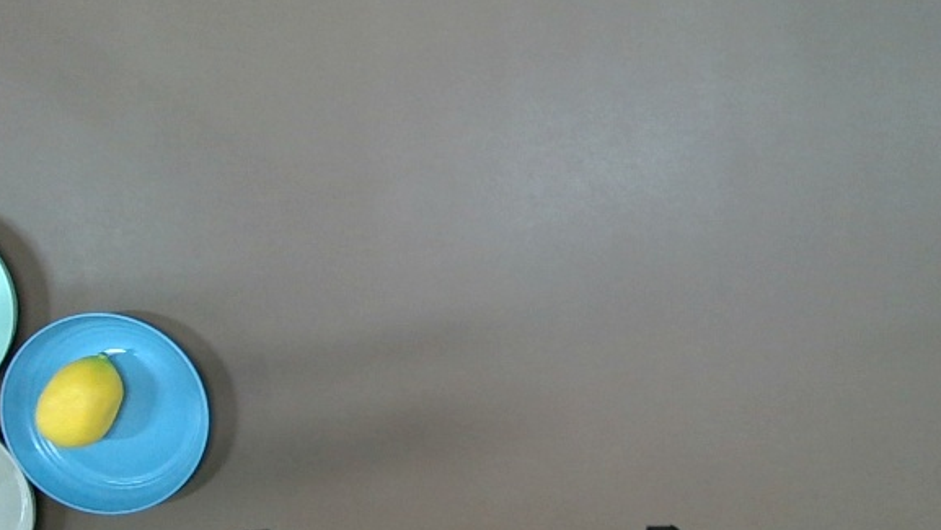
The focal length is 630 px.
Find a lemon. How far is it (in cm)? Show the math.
Location: (79, 405)
Opposite edges: (55, 375), (109, 429)
Span in the image = √((109 - 55)² + (429 - 375)²) = 76 px
True span ≈ 6.8 cm
Distance from the camera = focal length × true span / span in the image = 630 × 6.8 / 76 = 56.4 cm
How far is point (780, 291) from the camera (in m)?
0.613
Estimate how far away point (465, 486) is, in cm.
63.3
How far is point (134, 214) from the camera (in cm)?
60.0
